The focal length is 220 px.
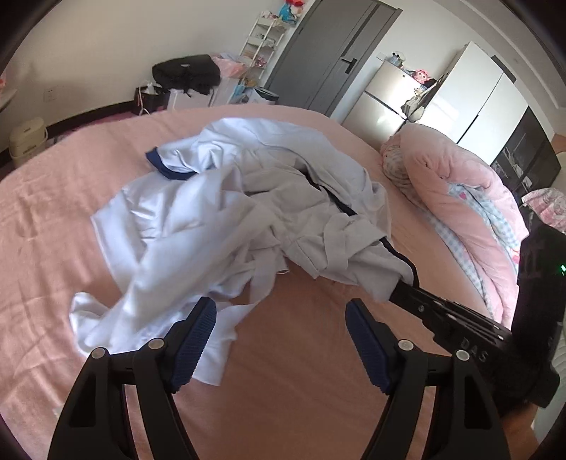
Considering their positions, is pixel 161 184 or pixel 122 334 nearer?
pixel 122 334

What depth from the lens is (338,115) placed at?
66.10 inches

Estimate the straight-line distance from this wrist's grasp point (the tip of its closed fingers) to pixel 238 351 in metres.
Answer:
0.05

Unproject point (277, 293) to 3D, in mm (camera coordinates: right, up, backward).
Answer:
(-1, -44, -182)

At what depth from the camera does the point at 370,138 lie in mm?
1528

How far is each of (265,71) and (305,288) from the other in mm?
2123

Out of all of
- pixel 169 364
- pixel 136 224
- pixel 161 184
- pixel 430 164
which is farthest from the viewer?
pixel 430 164

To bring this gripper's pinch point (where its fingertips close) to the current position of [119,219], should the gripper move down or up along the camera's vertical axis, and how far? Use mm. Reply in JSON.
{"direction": "up", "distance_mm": 52}

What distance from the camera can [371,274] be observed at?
17.0 centimetres

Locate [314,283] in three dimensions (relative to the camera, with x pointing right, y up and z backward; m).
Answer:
(0.035, -0.040, -0.209)

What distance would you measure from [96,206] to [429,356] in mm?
239

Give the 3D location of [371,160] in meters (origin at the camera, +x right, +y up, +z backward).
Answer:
(0.340, 0.296, -0.707)

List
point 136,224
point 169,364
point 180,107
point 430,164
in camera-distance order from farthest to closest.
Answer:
point 180,107
point 430,164
point 136,224
point 169,364

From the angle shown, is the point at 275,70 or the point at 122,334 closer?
the point at 122,334

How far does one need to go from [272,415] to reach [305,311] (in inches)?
3.68

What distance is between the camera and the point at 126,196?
0.15 m

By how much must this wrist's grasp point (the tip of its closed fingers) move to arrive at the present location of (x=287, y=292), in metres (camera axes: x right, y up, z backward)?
(0.008, -0.010, -0.057)

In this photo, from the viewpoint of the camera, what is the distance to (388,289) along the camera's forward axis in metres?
0.17

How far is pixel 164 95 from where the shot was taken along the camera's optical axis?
905 mm

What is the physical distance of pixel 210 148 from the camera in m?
0.21

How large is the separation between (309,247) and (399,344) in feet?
0.37

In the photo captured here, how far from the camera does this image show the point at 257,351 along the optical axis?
0.462 ft

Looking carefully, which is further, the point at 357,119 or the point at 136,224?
the point at 357,119

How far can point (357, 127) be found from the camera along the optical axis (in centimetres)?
155.2

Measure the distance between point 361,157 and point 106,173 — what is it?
69.6cm

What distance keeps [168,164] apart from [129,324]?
16.0cm

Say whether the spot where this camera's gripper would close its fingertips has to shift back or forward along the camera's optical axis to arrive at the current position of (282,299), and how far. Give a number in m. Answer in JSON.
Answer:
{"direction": "forward", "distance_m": 0.050}
